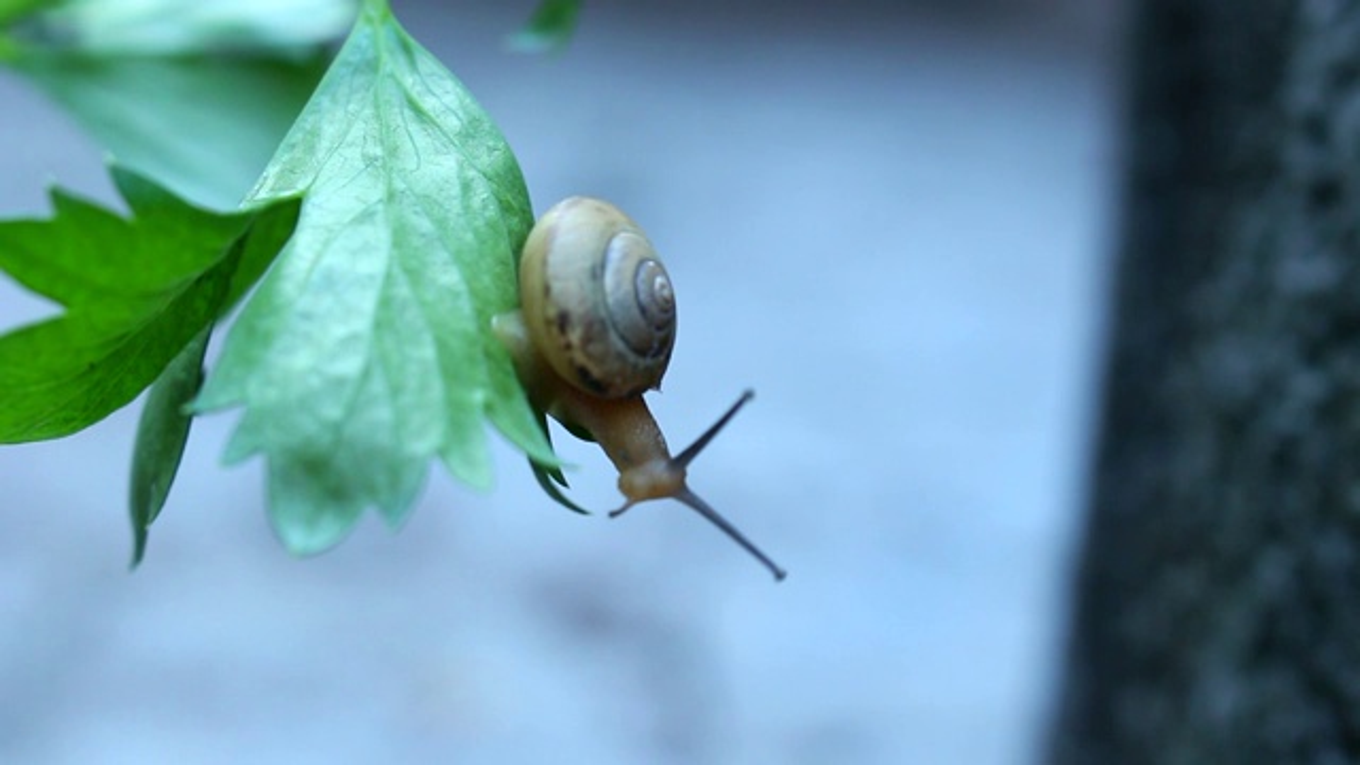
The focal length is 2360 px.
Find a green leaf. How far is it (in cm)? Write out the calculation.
Location: (181, 113)
Endpoints: (15, 64), (285, 130)
Apparent size = √((285 - 15)² + (130 - 64)²) = 278 px
Real size ≈ 2.5 cm
Depth = focal length · real size / apparent size = 2360 · 2.5 / 278 = 21.2 cm
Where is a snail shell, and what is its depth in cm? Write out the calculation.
Location: (598, 298)
Endpoints: (562, 202), (634, 394)
Apparent size = √((634 - 562)² + (394 - 202)²) = 205 px
Real size ≈ 1.3 cm
Depth = focal length · real size / apparent size = 2360 · 1.3 / 205 = 15.0 cm
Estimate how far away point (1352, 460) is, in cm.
19.0
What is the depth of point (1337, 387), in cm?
19.3
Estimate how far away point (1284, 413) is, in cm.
20.2
